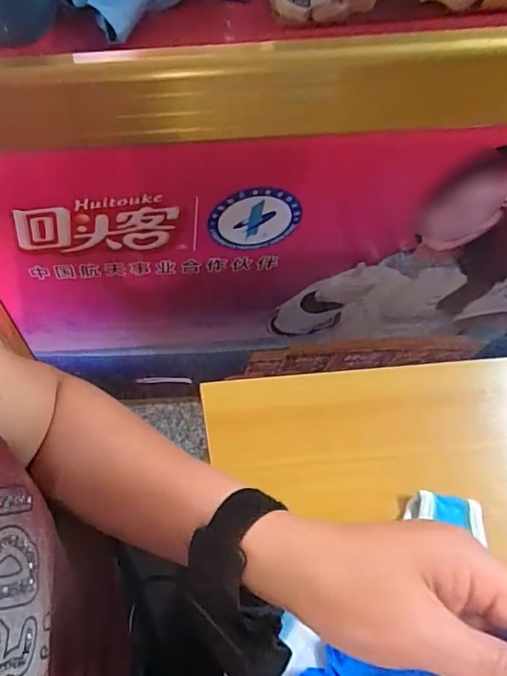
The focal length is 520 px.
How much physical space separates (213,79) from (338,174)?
15.5cm

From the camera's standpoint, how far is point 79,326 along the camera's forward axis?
2.177ft

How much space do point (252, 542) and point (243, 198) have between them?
0.323 m

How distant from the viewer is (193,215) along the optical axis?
499 mm

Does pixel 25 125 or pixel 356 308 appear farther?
pixel 356 308

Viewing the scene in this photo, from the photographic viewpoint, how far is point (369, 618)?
0.777ft

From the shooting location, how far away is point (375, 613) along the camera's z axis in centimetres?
23.6

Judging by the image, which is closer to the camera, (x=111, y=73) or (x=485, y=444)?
(x=111, y=73)

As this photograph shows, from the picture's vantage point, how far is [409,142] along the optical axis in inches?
17.54

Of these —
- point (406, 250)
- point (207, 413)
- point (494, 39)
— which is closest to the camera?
point (494, 39)

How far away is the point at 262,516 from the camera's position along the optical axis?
28.1 centimetres

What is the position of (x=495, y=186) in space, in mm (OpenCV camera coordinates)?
(214, -141, 534)

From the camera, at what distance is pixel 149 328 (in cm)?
69.4

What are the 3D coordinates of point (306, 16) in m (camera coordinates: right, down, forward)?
(0.034, -0.241, 0.403)

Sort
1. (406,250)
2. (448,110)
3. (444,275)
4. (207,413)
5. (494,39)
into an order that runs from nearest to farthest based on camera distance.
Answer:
(494,39)
(448,110)
(207,413)
(406,250)
(444,275)

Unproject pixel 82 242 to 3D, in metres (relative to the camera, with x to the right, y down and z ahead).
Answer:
(-0.179, -0.100, 0.508)

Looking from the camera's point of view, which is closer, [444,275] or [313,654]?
[313,654]

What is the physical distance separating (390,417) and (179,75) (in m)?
0.330

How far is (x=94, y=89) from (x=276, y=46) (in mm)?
127

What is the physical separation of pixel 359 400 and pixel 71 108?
1.116ft

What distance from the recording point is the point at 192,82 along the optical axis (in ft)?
1.170

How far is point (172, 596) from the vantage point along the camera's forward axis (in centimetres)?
39.7

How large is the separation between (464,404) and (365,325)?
0.275 m
